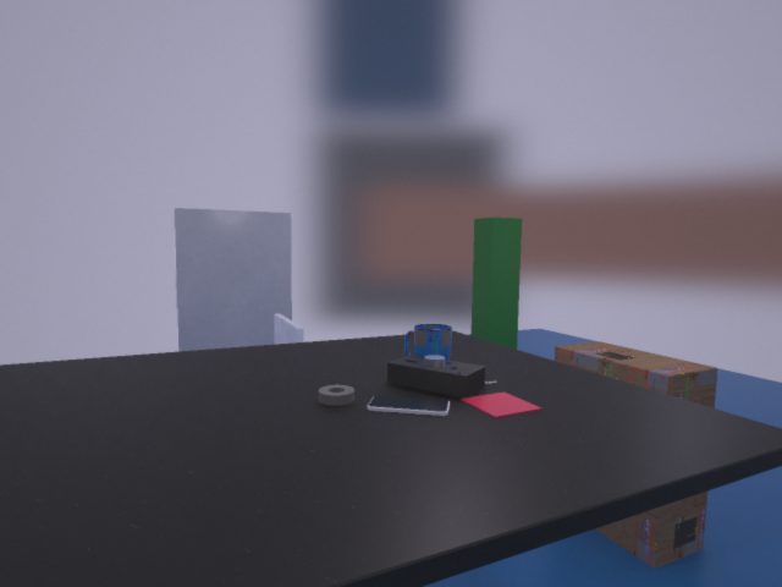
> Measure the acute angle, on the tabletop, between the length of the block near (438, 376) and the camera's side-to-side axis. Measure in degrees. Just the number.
34
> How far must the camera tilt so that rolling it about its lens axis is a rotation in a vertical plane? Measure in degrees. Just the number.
6
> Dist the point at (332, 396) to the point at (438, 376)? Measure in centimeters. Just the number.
22.3
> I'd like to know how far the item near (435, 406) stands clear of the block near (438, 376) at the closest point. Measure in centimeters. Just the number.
5.3
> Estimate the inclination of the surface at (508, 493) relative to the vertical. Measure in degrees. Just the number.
90
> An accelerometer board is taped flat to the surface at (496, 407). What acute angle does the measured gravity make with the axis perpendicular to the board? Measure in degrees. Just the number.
0
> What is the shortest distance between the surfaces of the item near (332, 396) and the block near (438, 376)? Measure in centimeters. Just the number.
12.1
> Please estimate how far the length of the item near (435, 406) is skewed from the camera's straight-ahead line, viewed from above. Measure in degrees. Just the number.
80
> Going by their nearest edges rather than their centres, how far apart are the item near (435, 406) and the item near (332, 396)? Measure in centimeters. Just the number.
3.6
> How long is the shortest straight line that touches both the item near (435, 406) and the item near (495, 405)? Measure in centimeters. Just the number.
3.5
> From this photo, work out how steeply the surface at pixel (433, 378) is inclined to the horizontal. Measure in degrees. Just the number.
90
